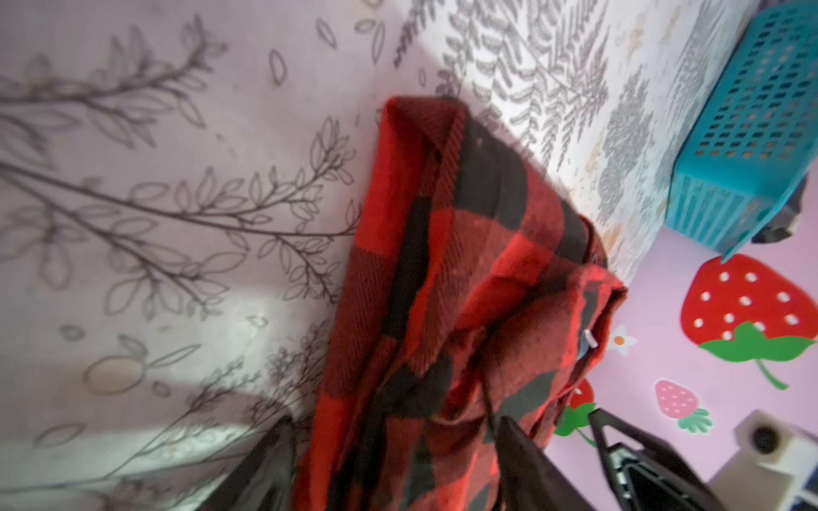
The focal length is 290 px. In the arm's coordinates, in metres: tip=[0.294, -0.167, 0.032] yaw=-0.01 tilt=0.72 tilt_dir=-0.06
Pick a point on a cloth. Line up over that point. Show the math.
Cloth: at (475, 267)
Going straight down, the gripper lands at: (396, 431)
Error right in the image ≈ 0.023 m
Error up in the image ≈ 0.051 m
Image right, in the arm's axes = (cos(yaw), sin(yaw)) = (cos(-0.01), sin(-0.01)) = (1.000, -0.010)
Image up, in the arm's axes = (-sin(yaw), cos(yaw)) = (0.010, 1.000)
Move = error right * image right + error up * image up = 0.023 * (1.000, -0.010) + 0.051 * (0.010, 1.000) = (0.024, 0.051) m
Target = tip + move = (0.294, -0.167) + (0.024, 0.051) = (0.318, -0.116) m
Length of the move = sqrt(0.024^2 + 0.051^2) = 0.056 m
Lined up to begin with (within 0.02 m)? 0.056 >= 0.02, so no
